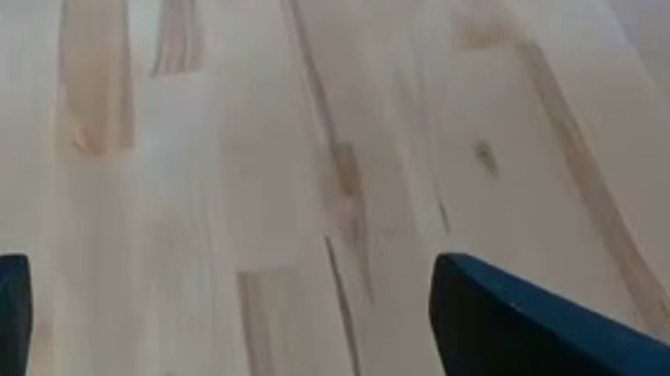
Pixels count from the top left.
(1) Estimate depth: the spot at pixel (39, 65). Answer in centimetres. Format: JSON
Solution: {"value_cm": 42.7}
(2) what's the real distance the spot at pixel (62, 223) to the spot at pixel (460, 195)
Answer in centimetres. Format: JSON
Solution: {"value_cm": 19.5}
(3) Determine whether the spot at pixel (479, 199) is located at a distance greater than 90 cm from the camera. Format: JSON
Solution: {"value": false}
(4) Where along the depth axis is the spot at pixel (529, 5), counting from the camera in centimetres? Format: JSON
Solution: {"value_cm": 44.9}
(5) Does the spot at pixel (337, 339) sit beyond the 80 cm mark from the camera? Format: JSON
Solution: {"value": false}
